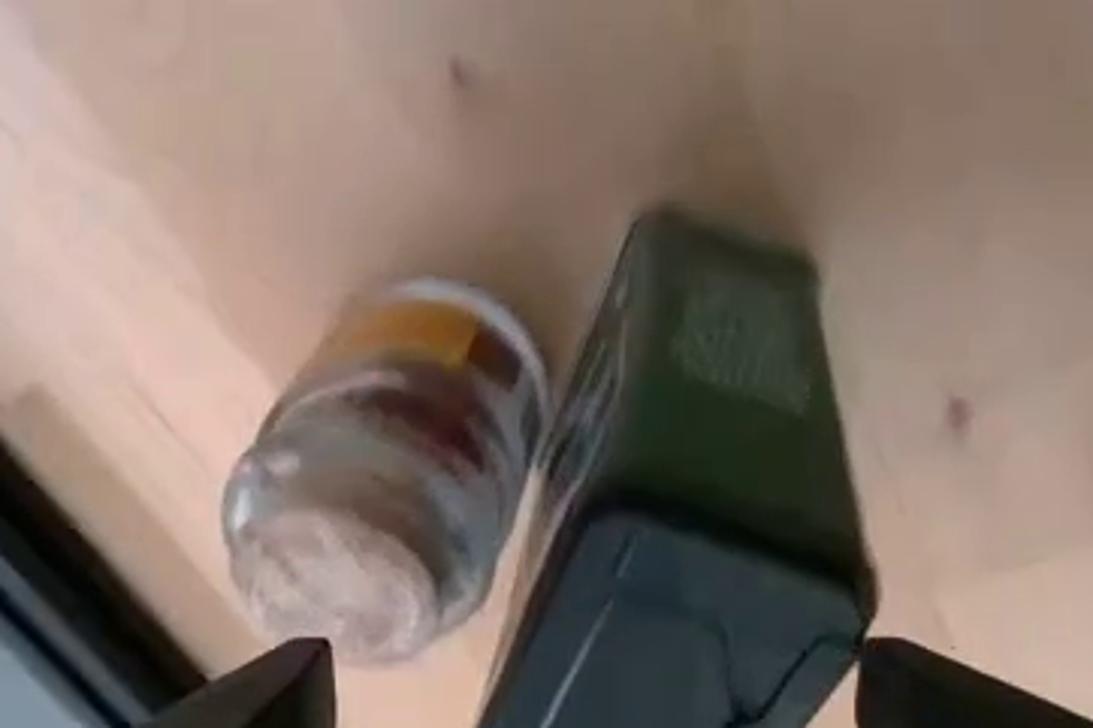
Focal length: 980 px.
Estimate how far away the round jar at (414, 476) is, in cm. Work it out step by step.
Actual size ≈ 3.9 cm
Edge pixels: (259, 423), (516, 511)
Apparent size = √((516 − 259)² + (511 − 423)²) = 272 px
Distance = focal length × actual size / apparent size = 980 × 3.9 / 272 = 14.1 cm
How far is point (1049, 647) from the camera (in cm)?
18.9
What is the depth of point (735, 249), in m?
0.148
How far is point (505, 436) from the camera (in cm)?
14.7
